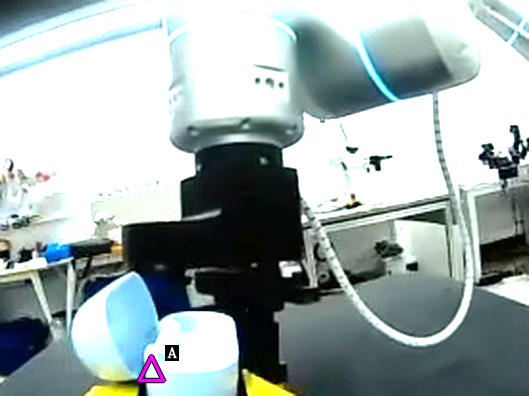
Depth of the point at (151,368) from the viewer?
0.1 metres

